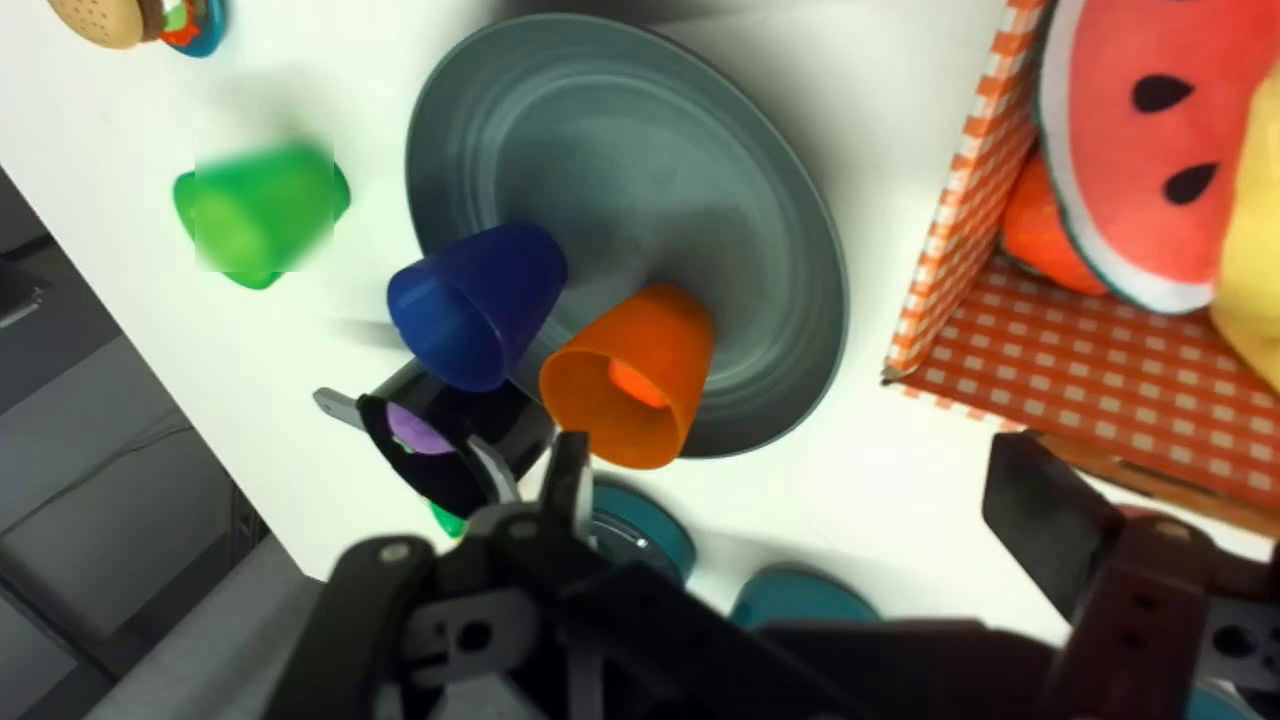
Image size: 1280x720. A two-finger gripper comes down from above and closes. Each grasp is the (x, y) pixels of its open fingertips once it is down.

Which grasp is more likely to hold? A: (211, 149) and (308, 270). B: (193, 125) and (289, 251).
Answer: A

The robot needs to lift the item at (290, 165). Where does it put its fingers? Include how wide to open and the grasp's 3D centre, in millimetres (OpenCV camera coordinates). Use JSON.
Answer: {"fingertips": [[213, 148], [305, 272]], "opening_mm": 90, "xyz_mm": [-244, -95, 470]}

